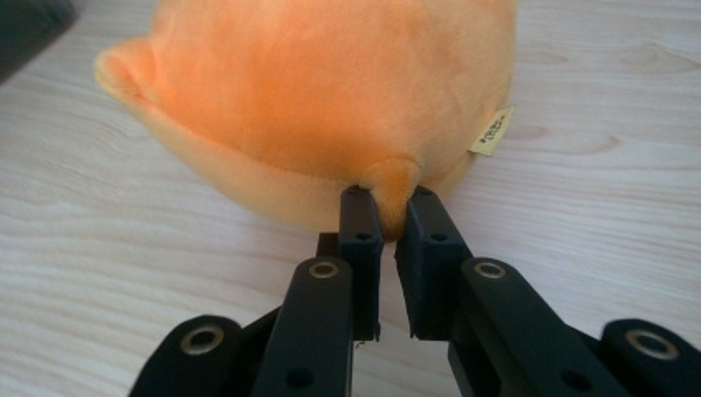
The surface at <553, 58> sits 21cm from the camera.
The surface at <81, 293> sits 16cm from the camera.
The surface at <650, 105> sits 19cm from the camera.
